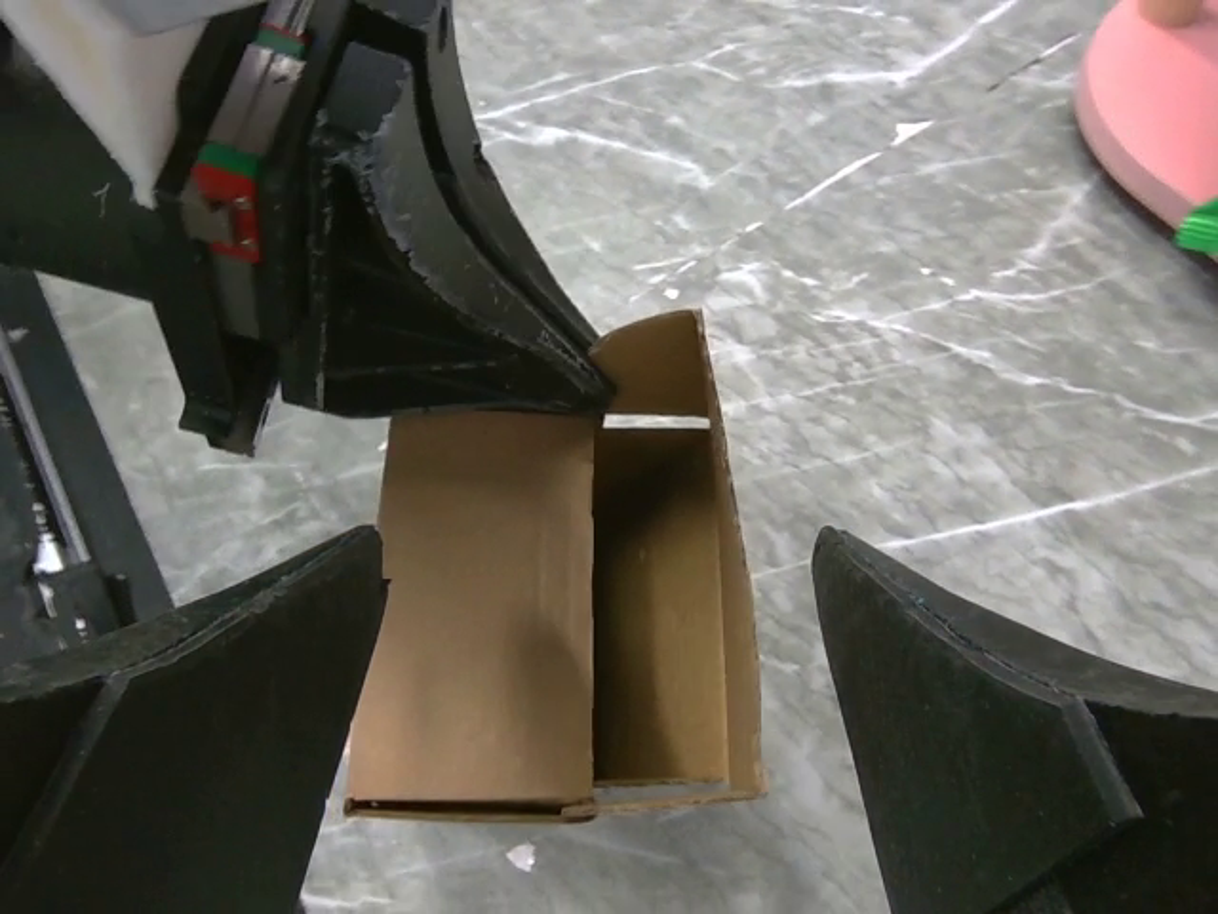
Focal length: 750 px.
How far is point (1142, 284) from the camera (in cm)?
34.6
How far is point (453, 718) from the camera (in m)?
0.184
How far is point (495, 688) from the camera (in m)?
0.188
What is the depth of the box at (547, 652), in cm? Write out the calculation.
True size ≈ 10.7 cm
Edges: (533, 416), (557, 819)
Size in pixels = √((557 - 533)² + (819 - 416)²) = 404 px
Depth = focal length × true size / size in pixels = 750 × 10.7 / 404 = 19.9 cm
